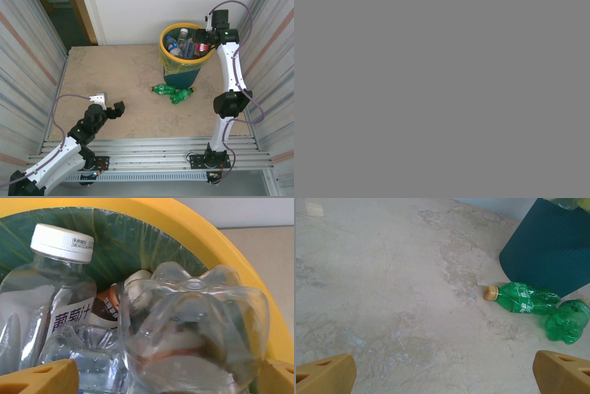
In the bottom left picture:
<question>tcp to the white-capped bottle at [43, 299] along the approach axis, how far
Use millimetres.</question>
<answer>Close to 58 millimetres.</answer>
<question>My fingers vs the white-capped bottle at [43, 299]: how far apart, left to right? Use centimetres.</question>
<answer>Around 7.9 centimetres to the left.</answer>
